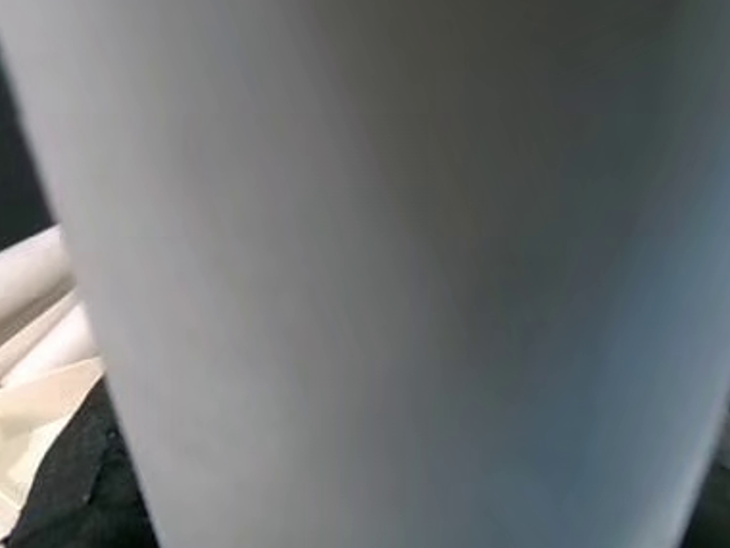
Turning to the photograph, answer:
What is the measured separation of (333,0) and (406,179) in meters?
0.012

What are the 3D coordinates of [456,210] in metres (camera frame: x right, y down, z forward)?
(0.006, -0.004, 0.051)

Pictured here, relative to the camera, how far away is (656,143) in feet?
0.161

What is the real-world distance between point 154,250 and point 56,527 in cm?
2.7

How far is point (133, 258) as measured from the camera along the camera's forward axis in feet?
0.194

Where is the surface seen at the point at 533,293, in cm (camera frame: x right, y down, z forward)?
(1.1, 0.1, 5.4)

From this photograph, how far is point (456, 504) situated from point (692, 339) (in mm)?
22

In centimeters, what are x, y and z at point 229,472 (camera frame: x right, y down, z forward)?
(-1.1, 1.7, 6.6)

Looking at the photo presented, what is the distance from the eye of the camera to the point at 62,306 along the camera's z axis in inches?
15.92

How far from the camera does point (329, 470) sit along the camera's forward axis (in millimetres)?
64

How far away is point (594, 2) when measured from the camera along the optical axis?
44mm

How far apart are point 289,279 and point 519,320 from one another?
0.016m

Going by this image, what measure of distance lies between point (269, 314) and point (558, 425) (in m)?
0.023

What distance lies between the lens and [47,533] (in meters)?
0.066

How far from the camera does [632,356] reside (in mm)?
58

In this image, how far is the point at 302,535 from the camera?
6.7cm

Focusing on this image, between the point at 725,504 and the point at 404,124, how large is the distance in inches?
1.85

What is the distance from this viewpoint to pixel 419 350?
0.186 ft
